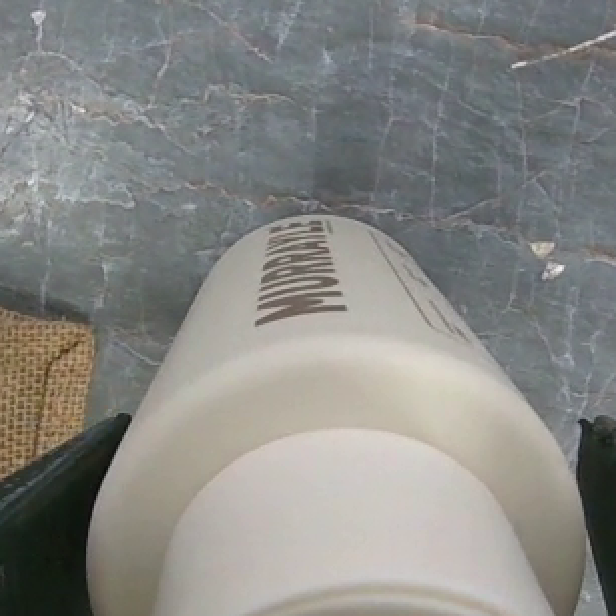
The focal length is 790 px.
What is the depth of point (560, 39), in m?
0.202
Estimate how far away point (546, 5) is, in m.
0.199
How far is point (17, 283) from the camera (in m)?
0.211
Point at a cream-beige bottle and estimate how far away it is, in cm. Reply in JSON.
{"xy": [336, 542], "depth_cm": 7.9}
